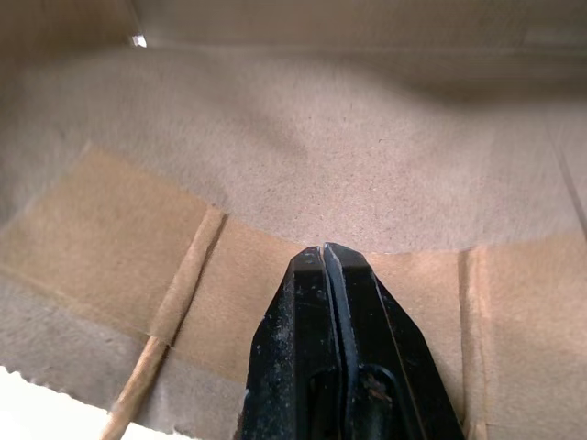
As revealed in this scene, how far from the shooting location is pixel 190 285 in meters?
0.10

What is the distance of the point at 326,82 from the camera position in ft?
0.51

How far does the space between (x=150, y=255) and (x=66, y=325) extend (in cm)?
2.6

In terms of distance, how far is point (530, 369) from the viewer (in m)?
0.08

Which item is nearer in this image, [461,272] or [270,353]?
[270,353]

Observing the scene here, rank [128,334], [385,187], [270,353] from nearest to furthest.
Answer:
[270,353] < [128,334] < [385,187]

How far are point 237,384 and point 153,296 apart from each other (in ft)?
0.10

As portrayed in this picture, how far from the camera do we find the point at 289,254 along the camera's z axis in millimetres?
108

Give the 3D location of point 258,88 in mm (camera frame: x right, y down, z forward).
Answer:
(-13, -55, 152)

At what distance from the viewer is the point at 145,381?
0.08 m

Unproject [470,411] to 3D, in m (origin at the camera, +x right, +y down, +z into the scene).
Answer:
(0.039, 0.041, 0.076)

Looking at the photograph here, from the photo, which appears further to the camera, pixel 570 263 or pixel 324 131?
pixel 324 131

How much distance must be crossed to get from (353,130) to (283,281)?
80 millimetres

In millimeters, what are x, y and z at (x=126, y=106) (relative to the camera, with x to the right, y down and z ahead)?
(-62, -43, 137)

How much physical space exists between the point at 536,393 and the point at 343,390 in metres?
0.05

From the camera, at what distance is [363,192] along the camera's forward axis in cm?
12.2

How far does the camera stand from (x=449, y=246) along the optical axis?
0.350ft

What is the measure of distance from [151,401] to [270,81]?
0.13 metres

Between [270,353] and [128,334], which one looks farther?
[128,334]

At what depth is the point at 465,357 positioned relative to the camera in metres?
0.08

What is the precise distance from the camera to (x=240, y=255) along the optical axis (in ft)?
0.35

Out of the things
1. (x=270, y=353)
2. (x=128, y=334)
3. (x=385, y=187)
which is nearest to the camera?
(x=270, y=353)

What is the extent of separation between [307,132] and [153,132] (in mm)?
57
